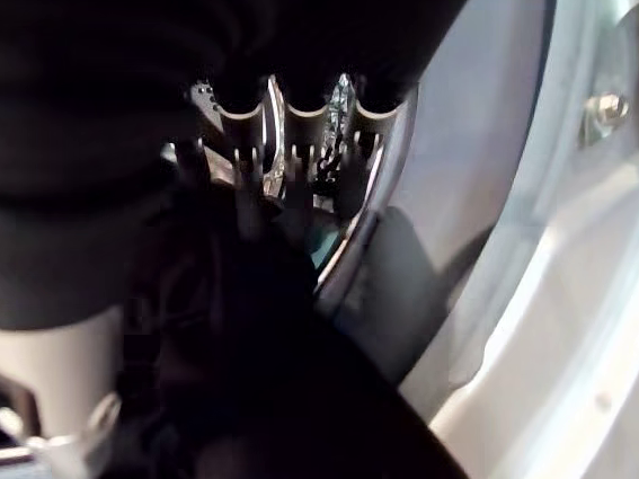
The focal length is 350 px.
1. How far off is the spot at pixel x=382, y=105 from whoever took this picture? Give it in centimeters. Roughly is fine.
10cm
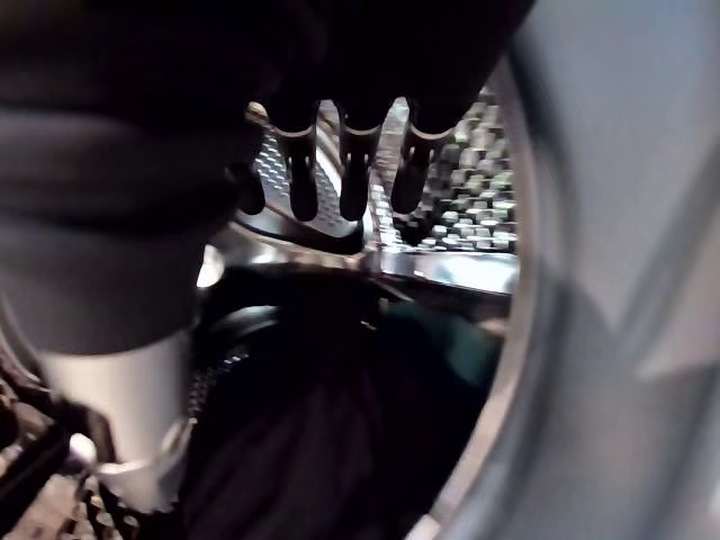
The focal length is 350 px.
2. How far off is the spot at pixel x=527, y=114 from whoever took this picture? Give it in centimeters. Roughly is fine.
11cm
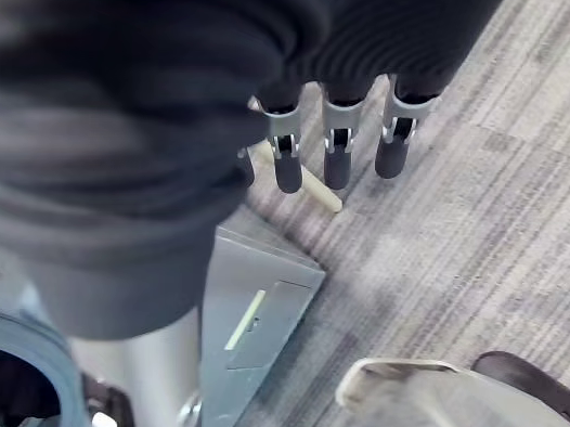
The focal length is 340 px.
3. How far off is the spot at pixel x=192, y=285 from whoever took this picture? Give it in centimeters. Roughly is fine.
7cm
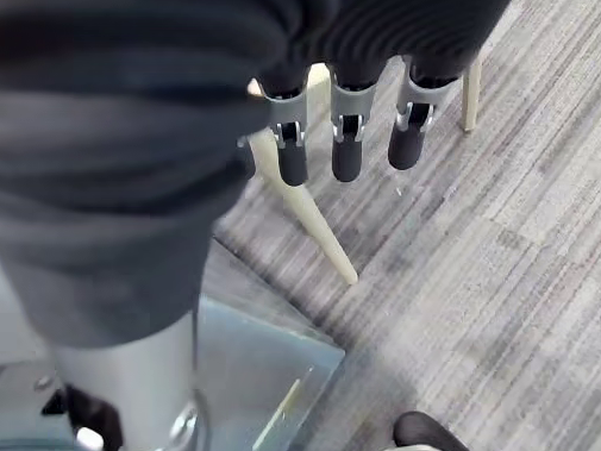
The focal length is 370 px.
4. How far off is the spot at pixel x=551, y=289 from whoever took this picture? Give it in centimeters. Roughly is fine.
58cm
